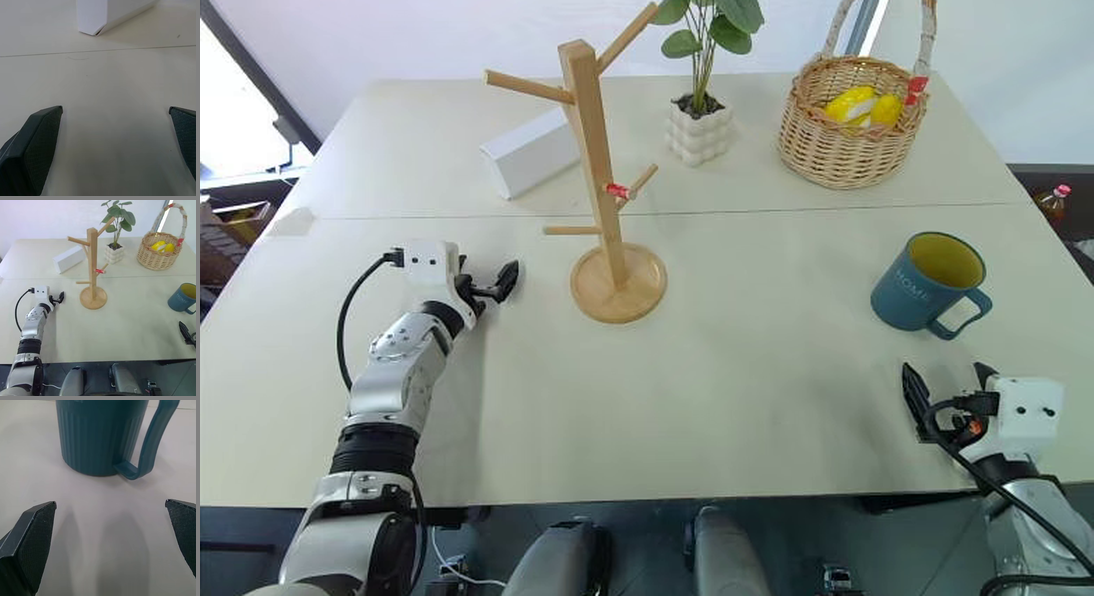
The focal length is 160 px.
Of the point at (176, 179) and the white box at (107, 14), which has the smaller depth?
The point at (176, 179).
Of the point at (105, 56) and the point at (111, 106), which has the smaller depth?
The point at (111, 106).
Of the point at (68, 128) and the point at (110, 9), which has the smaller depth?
The point at (68, 128).
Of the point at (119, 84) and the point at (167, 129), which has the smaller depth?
The point at (167, 129).
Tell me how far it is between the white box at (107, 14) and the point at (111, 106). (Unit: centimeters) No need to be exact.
11 cm.
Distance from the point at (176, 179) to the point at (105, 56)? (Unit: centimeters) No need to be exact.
12 cm.
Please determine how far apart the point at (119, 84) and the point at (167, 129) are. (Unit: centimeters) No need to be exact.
5 cm.
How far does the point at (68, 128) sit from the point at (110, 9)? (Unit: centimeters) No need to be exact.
13 cm.
